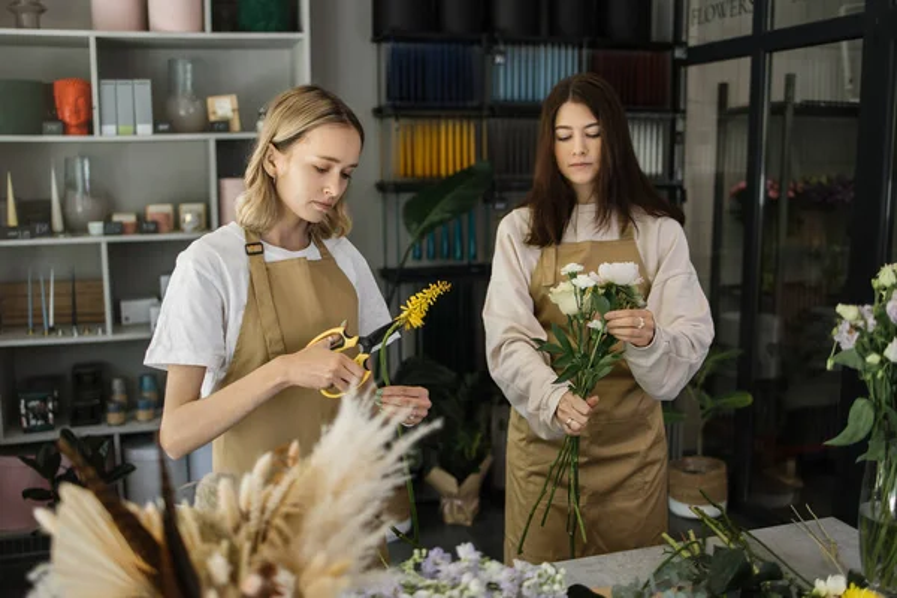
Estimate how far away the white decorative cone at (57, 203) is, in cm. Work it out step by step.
Edges: (50, 165), (60, 234)
True size ≈ 28.0 cm
Size in pixels = √((60 - 50)² + (234 - 165)²) = 70 px
Focal length ≈ 890 px
Depth = focal length × true size / size in pixels = 890 × 28.0 / 70 = 356.0 cm
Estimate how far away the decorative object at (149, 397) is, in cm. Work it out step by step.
Edges: (149, 373), (145, 421)
True size ≈ 20.4 cm
Size in pixels = √((149 - 145)² + (421 - 373)²) = 48 px
Depth = focal length × true size / size in pixels = 890 × 20.4 / 48 = 378.2 cm
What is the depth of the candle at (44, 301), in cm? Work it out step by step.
Edges: (41, 275), (46, 335)
True size ≈ 25.0 cm
Size in pixels = √((46 - 41)² + (335 - 275)²) = 60 px
Depth = focal length × true size / size in pixels = 890 × 25.0 / 60 = 370.8 cm
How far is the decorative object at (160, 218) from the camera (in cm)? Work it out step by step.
Edges: (144, 218), (175, 218)
True size ≈ 12.7 cm
Size in pixels = 175 - 144 = 31 px
Depth = focal length × true size / size in pixels = 890 × 12.7 / 31 = 364.6 cm
